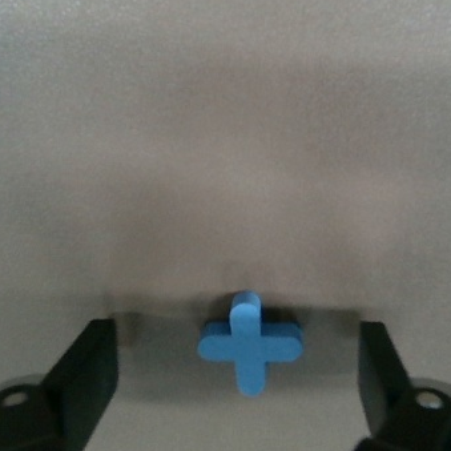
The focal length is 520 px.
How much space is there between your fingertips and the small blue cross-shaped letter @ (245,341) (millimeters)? 23 millimeters.
